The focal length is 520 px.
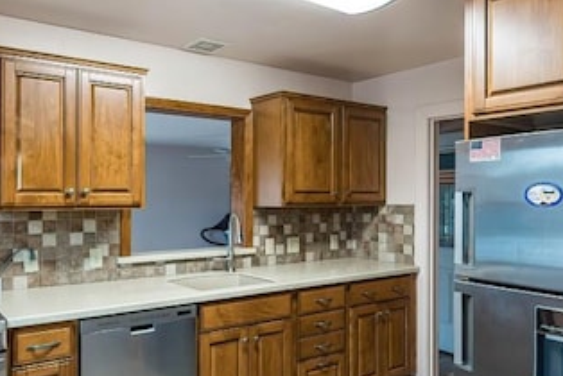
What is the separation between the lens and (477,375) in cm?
206

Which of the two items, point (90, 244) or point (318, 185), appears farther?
point (318, 185)

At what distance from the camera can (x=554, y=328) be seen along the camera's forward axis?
1887mm

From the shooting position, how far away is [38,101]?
2484 mm

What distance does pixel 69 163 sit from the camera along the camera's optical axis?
101 inches

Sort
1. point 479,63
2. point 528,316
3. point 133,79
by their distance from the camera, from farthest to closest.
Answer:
point 133,79, point 479,63, point 528,316

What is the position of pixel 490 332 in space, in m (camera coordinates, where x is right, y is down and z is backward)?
(0.78, 0.55, -2.04)

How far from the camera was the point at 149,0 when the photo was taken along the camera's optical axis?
2.62 metres

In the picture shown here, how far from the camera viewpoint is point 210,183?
7698mm

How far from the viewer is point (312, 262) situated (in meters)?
4.10

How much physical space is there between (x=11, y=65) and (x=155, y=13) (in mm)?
783

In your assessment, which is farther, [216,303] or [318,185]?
[318,185]

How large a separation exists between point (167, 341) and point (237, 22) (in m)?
1.75

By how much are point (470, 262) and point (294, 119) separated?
1.81m

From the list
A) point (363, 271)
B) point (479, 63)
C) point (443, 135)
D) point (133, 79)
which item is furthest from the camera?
point (443, 135)

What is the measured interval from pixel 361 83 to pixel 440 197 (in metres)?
1.13

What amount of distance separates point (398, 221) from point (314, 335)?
4.38 ft

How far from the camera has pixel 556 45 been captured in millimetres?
2170

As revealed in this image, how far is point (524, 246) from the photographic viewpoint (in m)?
1.97

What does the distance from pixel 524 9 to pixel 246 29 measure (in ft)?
4.69

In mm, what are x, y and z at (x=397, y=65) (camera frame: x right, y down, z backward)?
(807, -868, -4013)

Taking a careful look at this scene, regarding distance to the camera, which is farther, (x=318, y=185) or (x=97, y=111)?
(x=318, y=185)

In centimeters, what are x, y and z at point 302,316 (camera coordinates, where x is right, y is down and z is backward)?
(11, 78, -315)
